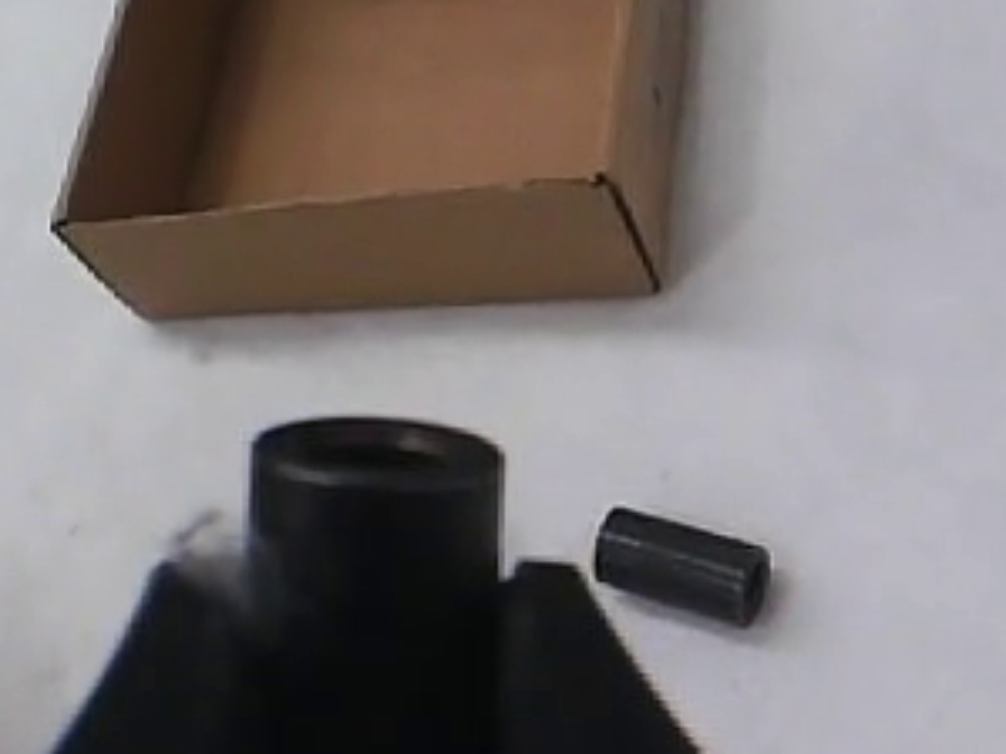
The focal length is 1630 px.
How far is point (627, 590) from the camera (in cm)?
35.0
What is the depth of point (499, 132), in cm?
43.9
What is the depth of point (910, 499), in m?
0.346
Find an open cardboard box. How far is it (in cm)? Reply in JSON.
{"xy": [412, 237], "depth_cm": 38.9}
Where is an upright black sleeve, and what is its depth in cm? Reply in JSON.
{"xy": [375, 493], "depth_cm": 10.4}
